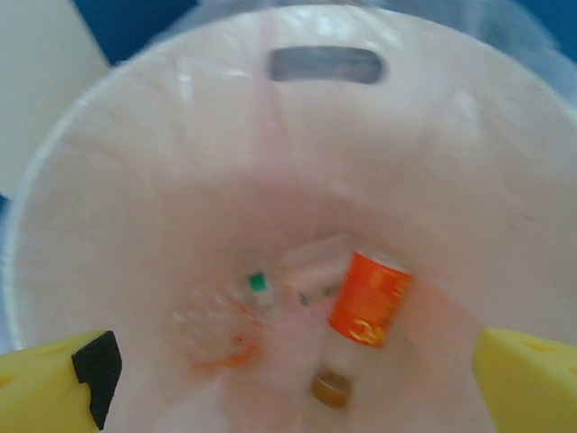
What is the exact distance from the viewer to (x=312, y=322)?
1.139 ft

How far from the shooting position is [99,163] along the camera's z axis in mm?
196

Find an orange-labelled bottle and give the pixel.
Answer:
(368,297)

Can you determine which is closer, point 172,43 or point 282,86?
point 172,43

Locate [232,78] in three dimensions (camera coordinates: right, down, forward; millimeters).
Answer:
(-37, -92, 235)

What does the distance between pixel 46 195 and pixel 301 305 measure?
0.244 metres

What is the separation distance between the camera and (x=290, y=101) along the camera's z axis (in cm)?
25.3

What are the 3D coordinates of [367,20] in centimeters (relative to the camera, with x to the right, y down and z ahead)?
(4.9, -12.0, 21.6)

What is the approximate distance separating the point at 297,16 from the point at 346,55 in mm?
40

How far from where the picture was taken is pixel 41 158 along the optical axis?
0.546ft

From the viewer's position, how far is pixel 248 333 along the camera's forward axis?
0.340 m

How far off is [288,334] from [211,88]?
0.762 feet

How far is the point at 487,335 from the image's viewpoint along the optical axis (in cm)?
8.7

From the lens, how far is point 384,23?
215 millimetres

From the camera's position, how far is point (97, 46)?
0.233 meters

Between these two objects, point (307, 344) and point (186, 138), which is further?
point (307, 344)

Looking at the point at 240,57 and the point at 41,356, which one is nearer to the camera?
the point at 41,356
